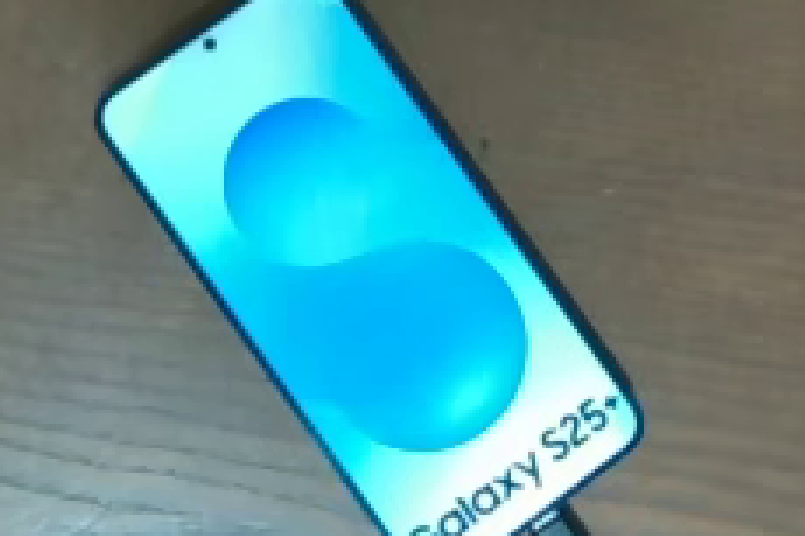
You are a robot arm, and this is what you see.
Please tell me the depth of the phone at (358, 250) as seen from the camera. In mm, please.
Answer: Approx. 299 mm.
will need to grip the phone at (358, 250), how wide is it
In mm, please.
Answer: Approx. 75 mm.
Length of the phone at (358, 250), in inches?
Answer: Approx. 6.2 in.
